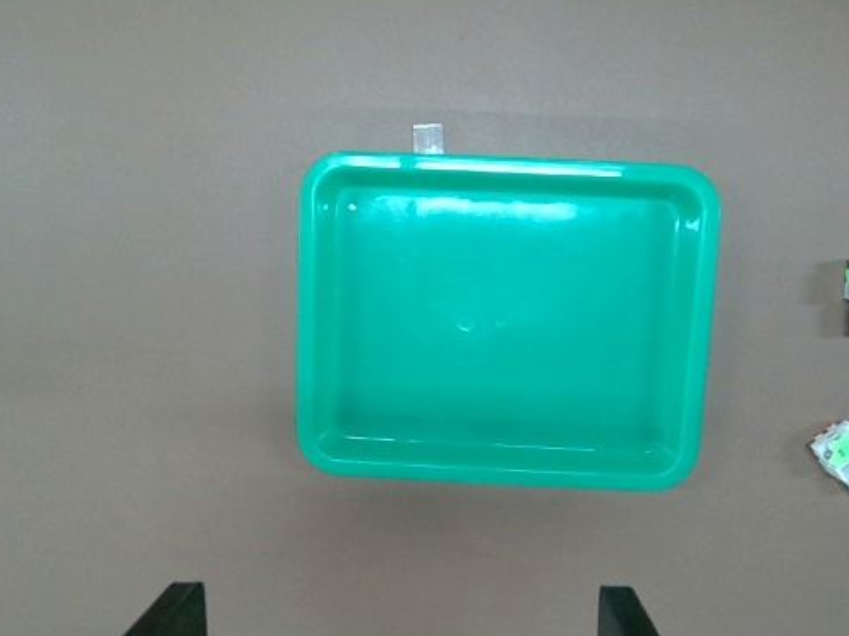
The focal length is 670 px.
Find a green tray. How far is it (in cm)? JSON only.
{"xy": [491, 170], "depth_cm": 51.9}
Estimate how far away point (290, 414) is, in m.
0.58
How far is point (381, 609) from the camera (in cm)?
61.1
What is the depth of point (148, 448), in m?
0.59
